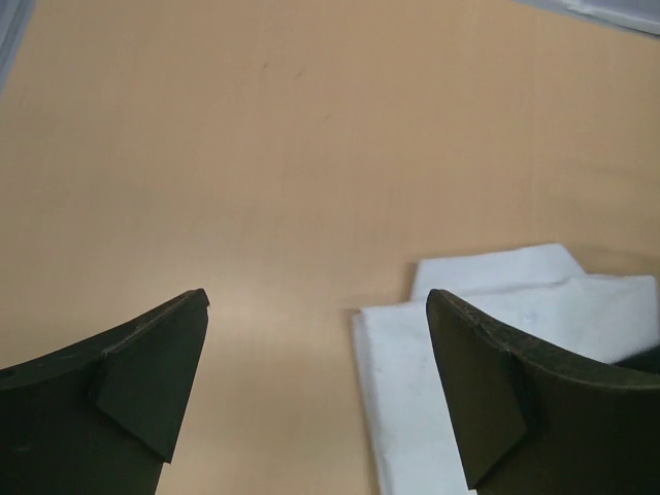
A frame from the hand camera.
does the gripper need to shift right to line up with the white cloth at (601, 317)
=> yes
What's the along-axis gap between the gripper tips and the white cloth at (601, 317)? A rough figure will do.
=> 111 mm
